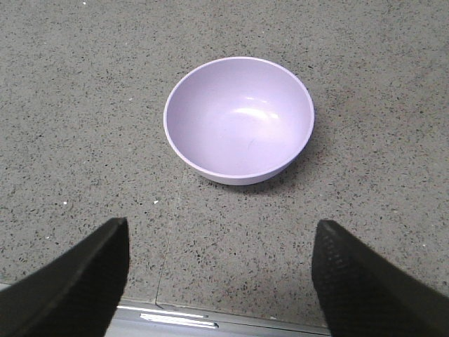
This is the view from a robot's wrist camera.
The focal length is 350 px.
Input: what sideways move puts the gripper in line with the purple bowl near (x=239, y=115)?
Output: Right by 2.1 centimetres.
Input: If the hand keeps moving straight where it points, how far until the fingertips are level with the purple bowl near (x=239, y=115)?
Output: 25.1 centimetres.
